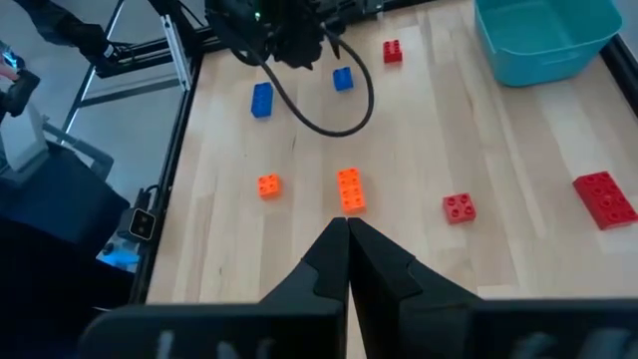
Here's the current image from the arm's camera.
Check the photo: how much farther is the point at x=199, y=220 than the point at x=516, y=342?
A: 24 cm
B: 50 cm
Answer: B
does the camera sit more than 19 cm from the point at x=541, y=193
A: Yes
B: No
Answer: A
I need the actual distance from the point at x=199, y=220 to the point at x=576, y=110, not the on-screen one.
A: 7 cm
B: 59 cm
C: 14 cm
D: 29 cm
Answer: B
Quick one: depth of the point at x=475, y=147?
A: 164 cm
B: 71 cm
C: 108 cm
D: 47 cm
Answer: D
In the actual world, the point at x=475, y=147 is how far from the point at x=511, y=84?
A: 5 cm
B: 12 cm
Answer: B
